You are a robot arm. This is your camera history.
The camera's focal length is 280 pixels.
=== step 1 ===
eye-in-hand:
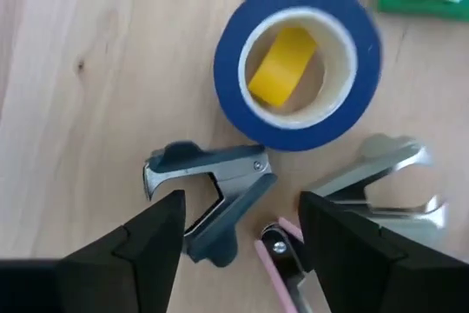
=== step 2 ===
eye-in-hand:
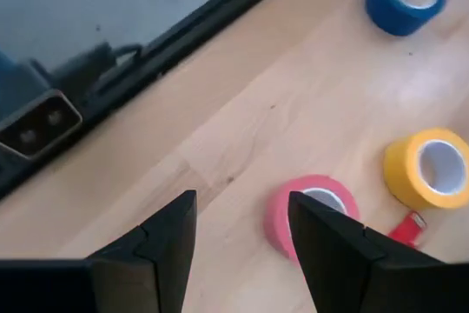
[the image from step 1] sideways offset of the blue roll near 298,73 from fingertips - 22 millimeters right
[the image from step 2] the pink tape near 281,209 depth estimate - 186 millimeters
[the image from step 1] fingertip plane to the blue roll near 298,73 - 23 millimeters
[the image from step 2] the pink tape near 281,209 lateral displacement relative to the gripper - 31 millimeters right
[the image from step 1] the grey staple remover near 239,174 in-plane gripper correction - 2 millimeters left, 8 millimeters up
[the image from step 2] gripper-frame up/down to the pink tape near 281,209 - 42 millimeters down
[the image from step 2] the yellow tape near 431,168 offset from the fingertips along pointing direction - 117 millimeters
